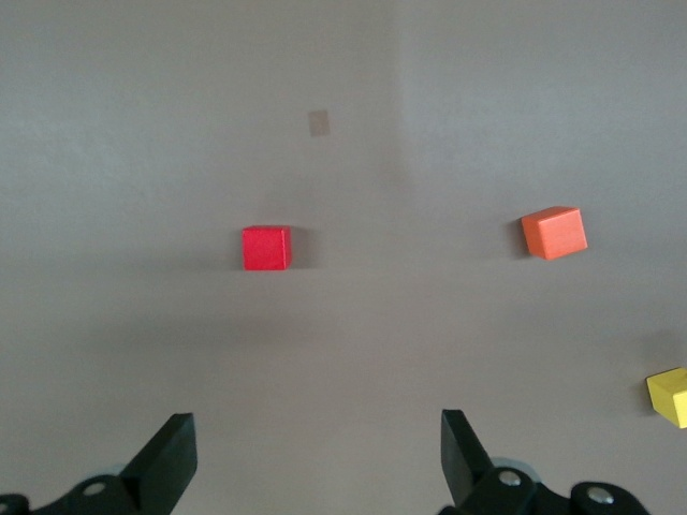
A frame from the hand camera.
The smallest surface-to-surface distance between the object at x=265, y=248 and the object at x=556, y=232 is 11 inches.
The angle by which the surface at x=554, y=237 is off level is 0°.
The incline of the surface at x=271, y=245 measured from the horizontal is 5°.
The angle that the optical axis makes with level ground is 81°.
